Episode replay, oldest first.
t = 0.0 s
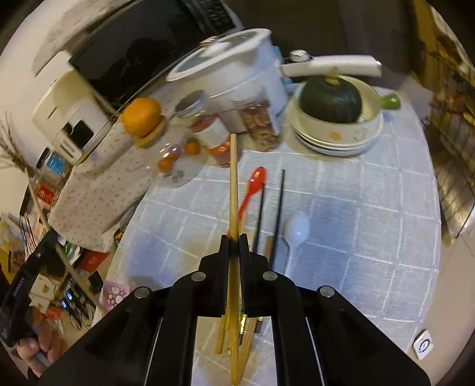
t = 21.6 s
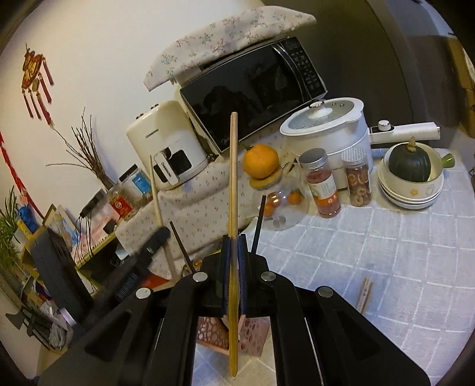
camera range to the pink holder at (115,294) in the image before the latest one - 203 mm
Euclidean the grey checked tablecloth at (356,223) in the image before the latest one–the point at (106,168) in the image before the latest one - 693 mm
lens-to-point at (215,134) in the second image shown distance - 535 mm
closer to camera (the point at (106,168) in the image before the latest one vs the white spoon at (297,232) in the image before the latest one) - The white spoon at (297,232) in the image before the latest one
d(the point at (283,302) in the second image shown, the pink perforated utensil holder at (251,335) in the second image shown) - 217 mm
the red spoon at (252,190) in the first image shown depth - 295 mm
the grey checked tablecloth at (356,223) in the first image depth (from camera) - 204 mm
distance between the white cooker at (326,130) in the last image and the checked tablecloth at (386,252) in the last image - 260 mm
